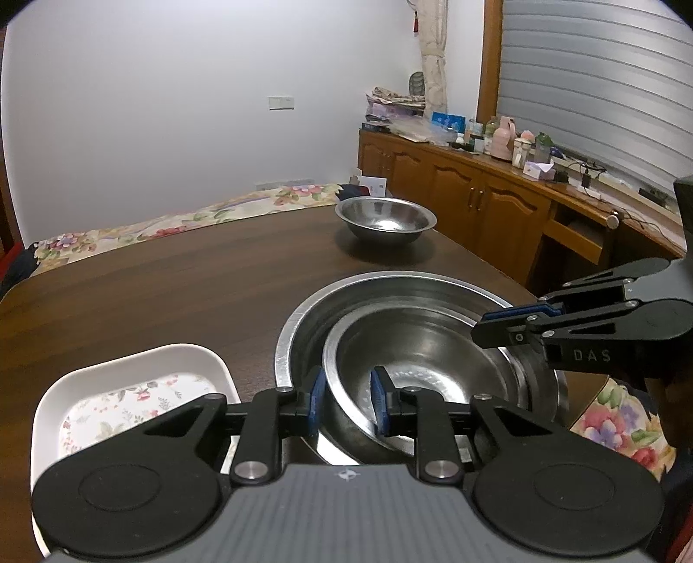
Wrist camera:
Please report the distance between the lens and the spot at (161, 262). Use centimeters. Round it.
35

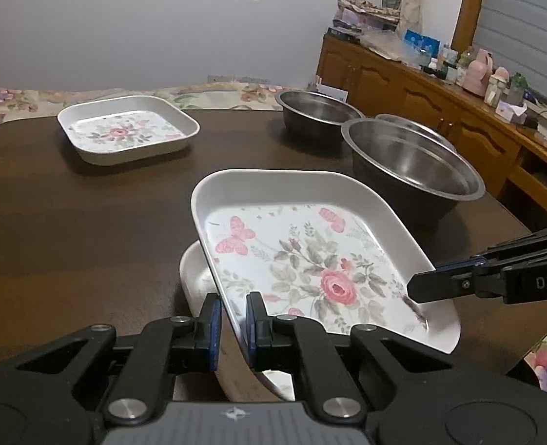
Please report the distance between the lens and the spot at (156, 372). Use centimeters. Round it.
7

